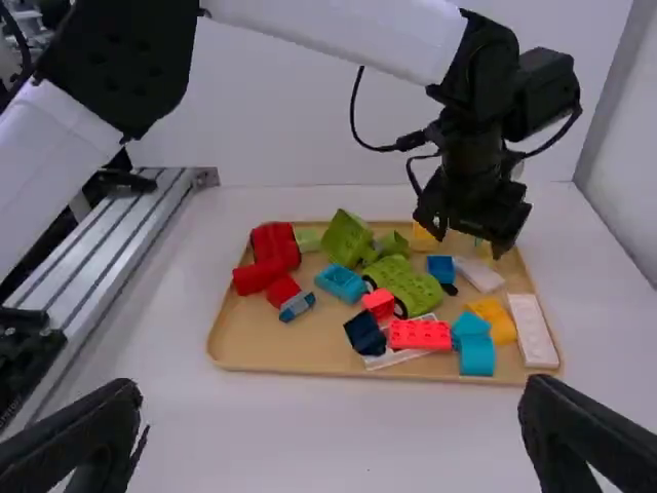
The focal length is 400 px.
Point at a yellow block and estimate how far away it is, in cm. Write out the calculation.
Position in the image: (489, 308)
Endpoints: (478, 300), (512, 341)
Size in pixels = sqrt((512 - 478)^2 + (341 - 300)^2) = 53 px
Physical size: about 5.7 cm
Depth = focal length * physical size / size in pixels = 400 * 5.7 / 53 = 43.0 cm
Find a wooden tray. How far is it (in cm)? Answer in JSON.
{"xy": [247, 339], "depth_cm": 46.1}
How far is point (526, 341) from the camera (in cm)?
42.2
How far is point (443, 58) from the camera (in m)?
0.288
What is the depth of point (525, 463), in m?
0.342
